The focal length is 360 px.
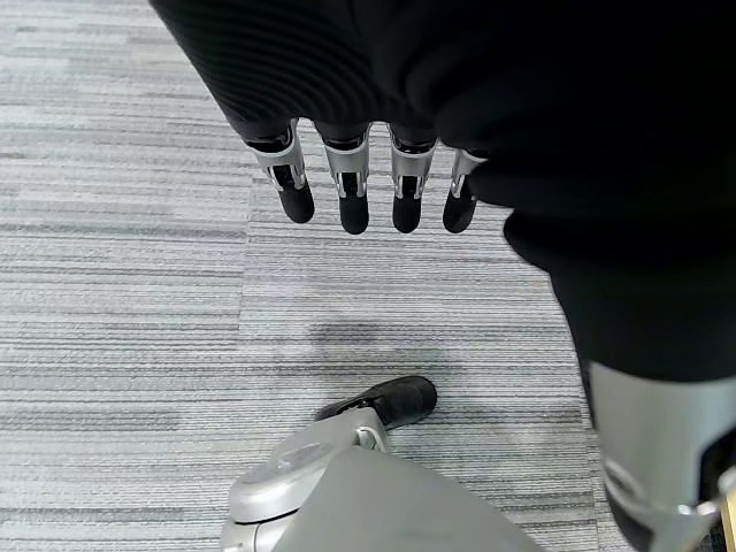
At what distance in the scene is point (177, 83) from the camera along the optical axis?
2.106 feet

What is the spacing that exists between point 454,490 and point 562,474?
17.49 inches

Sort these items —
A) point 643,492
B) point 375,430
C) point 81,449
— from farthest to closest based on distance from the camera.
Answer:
point 81,449, point 375,430, point 643,492

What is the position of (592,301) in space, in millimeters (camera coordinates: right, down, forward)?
(41, 1, 68)

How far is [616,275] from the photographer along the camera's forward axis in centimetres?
6.2

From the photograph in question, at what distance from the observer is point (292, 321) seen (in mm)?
553

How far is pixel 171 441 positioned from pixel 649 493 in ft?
1.821

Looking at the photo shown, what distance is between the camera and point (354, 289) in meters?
0.578

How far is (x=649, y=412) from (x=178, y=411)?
0.559 m

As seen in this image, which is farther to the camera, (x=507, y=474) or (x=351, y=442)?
(x=507, y=474)

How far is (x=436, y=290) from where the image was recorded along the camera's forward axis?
59.5 centimetres

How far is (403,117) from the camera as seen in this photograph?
0.091 m

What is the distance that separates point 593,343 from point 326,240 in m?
0.547

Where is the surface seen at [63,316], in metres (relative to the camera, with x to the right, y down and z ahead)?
(-0.452, 0.030, 0.519)

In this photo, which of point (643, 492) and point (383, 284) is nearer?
point (643, 492)

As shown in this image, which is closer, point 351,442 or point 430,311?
point 351,442

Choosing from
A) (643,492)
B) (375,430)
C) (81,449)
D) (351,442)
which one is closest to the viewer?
(643,492)

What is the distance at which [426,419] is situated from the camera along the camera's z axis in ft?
1.757

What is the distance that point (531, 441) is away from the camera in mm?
547

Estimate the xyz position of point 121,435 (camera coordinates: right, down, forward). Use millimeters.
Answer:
(-346, 189, 487)

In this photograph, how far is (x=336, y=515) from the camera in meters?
0.194

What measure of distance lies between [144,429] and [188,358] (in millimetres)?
107

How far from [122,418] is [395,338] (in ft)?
1.304
